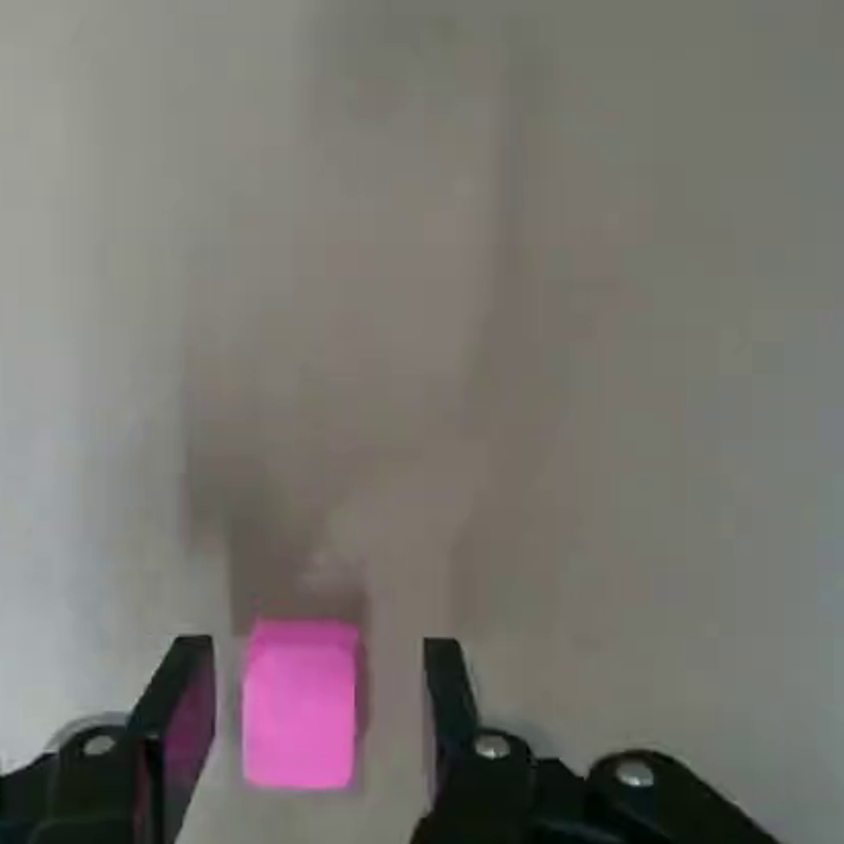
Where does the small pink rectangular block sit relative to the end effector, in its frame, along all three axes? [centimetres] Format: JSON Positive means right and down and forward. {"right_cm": -0.5, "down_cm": 1.1, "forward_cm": 0.9}
